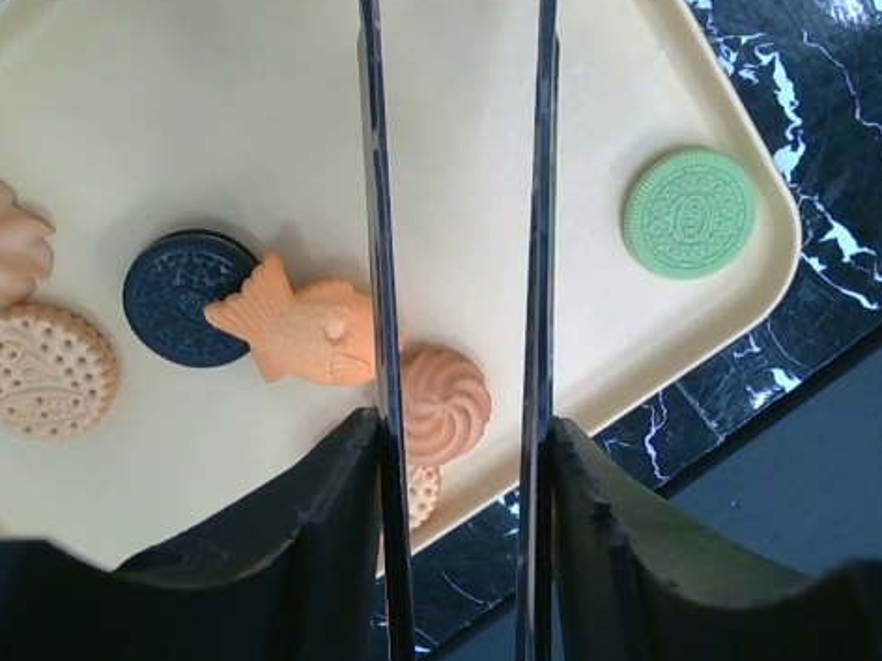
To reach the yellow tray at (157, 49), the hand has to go left.
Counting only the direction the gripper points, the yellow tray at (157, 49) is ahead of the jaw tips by 4.8 inches.
